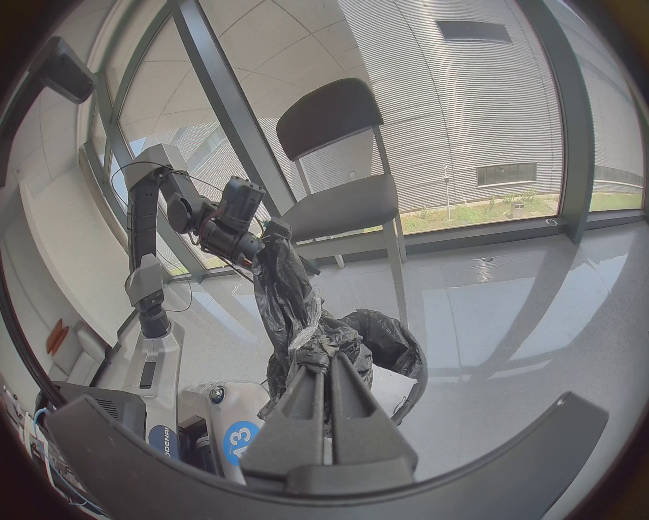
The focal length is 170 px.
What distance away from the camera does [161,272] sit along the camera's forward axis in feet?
7.01

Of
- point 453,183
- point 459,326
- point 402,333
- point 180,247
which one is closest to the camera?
point 402,333

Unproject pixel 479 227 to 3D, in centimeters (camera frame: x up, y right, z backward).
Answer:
(15.8, 76.3, -66.1)

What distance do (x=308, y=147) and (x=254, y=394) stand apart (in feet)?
2.59

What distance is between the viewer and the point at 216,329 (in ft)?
3.10

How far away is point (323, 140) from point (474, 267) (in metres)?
0.79

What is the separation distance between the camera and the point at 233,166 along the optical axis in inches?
33.47

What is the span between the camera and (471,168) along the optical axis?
0.55 m

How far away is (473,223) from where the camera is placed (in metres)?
0.69

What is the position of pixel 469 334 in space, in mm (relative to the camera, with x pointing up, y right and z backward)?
(-237, 469, -429)

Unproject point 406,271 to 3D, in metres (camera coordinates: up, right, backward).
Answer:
(-0.052, 0.388, -0.762)

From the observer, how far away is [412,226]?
32.40 inches

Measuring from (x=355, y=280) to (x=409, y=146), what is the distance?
25.76 inches

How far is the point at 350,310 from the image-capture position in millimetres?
715

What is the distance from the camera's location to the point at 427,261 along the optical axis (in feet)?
2.44

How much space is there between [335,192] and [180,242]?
69.03 inches

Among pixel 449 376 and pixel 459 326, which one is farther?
pixel 459 326

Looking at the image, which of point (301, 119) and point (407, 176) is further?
point (407, 176)

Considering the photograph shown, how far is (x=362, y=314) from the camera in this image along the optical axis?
39.8 centimetres

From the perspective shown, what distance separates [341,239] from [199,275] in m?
1.90

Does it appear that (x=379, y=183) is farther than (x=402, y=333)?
Yes

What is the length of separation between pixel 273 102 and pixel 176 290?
7.684ft

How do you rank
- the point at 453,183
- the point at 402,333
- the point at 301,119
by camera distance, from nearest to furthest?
the point at 402,333, the point at 301,119, the point at 453,183
